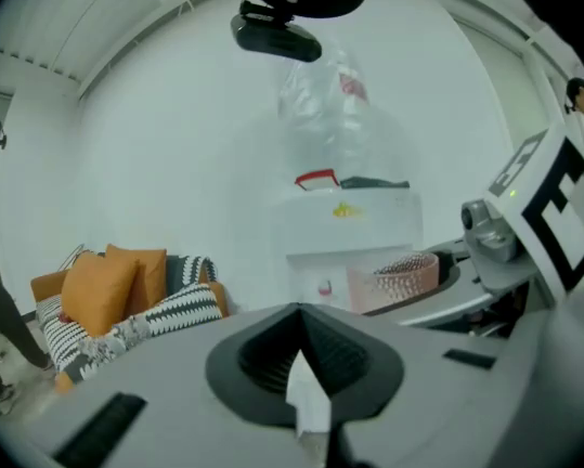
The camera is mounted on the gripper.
distance from the spot at (396, 138) to the spot at (375, 90) (millimeters)? ~221 millimeters
farther from camera: the spot at (189, 308) than the spot at (256, 132)? (yes/no) no
Say which is nearer to the lens: the spot at (231, 358) or the spot at (390, 102). the spot at (231, 358)
Say whether the spot at (213, 215) is located less than 400 millimeters from the camera that shot this. (yes/no) no
How far away from the viewer does the spot at (375, 90) sit (millimeters)? ~455 millimeters
the depth at the spot at (396, 138) (millimeters)? ~467 millimeters
